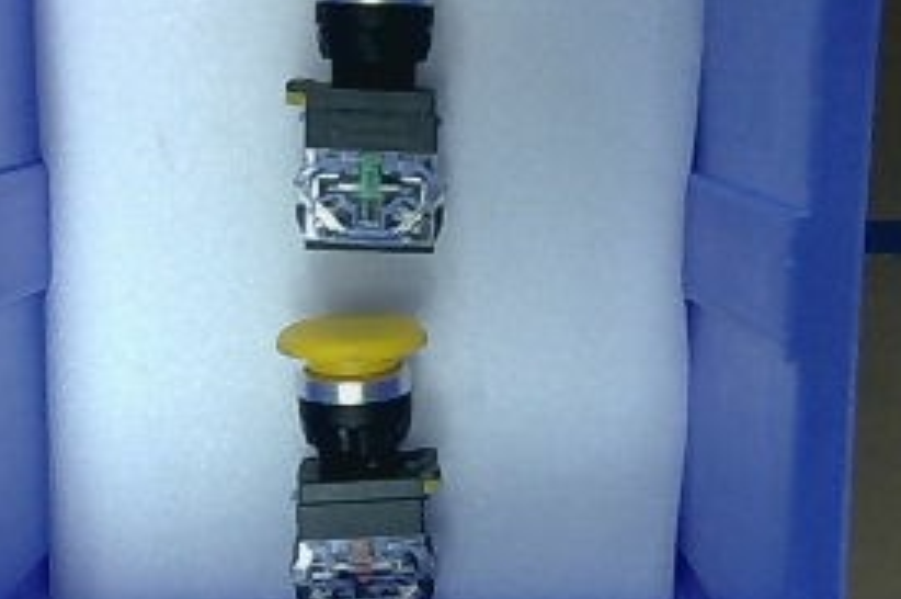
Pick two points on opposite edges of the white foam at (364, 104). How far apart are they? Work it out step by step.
Real size ≈ 16.9 cm
Endpoints: (44, 107), (695, 102)
Apparent size = √((695 - 44)² + (107 - 102)²) = 651 px
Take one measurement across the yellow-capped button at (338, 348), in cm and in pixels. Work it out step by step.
Real size ≈ 3.6 cm
Endpoints: (281, 351), (425, 344)
Apparent size = √((425 - 281)² + (351 - 344)²) = 144 px
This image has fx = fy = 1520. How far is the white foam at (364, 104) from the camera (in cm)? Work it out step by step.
Distance from the camera = focal length × real size / apparent size = 1520 × 16.9 / 651 = 39.5 cm
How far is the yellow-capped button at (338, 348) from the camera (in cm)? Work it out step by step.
Distance from the camera = focal length × real size / apparent size = 1520 × 3.6 / 144 = 38.0 cm
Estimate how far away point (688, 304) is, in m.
0.408
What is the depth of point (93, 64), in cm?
39.3
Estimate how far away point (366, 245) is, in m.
0.374
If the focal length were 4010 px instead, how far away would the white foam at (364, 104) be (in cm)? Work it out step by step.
Distance from the camera = focal length × real size / apparent size = 4010 × 16.9 / 651 = 104.1 cm
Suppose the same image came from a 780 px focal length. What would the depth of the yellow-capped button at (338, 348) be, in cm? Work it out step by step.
Distance from the camera = focal length × real size / apparent size = 780 × 3.6 / 144 = 19.5 cm
